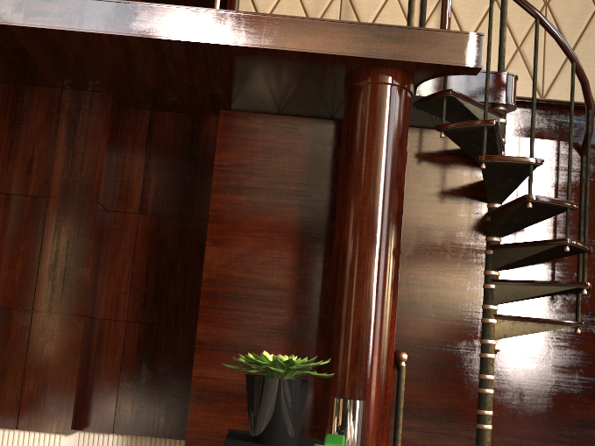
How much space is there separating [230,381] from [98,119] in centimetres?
160

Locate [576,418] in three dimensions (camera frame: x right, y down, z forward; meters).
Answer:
(1.32, 0.93, 3.75)

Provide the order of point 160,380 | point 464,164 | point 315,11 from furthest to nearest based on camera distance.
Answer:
point 315,11 → point 160,380 → point 464,164

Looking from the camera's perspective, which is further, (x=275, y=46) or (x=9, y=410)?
(x=9, y=410)

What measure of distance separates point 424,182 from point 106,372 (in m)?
1.98

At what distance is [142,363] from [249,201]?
3.71 ft

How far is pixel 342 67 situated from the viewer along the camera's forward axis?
361 centimetres

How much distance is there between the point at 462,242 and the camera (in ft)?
12.7

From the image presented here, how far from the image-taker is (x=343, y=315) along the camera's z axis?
3.41m

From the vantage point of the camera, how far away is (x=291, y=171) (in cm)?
387

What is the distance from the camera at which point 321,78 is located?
148 inches

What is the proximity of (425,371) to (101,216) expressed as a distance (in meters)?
1.89

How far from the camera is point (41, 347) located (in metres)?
3.96

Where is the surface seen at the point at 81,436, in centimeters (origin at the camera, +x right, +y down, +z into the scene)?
(-117, 116, 414)

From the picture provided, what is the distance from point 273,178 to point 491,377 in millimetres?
1417

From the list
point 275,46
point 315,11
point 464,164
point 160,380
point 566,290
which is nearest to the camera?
point 275,46

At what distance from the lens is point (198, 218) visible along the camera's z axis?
4.37 metres

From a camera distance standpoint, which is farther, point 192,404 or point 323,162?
point 323,162

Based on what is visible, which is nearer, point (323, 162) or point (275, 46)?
point (275, 46)

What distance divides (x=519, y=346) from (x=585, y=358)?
323mm

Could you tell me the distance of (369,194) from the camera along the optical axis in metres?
3.48

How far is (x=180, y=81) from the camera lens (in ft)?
13.0

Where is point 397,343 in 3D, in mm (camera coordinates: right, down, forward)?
(480, 579, 3758)
